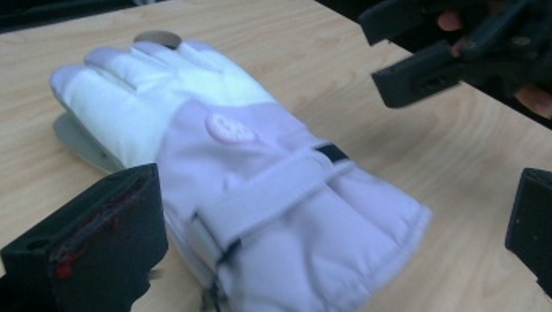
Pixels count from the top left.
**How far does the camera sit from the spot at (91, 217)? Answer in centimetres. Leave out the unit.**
6.4

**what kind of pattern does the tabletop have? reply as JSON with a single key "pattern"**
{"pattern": "wood grain"}

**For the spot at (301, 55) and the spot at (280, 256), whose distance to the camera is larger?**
spot at (301, 55)

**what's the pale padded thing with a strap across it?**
It's a winter glove, like a ski glove.

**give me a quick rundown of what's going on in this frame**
A padded winter glove in white and pale lilac lies on a light wooden table, with something grey showing from underneath it. Black gripper jaws poke in at the left and right edges. At the top right, another black device with finger-like parts is held over the table, with a bit of skin visible behind it.

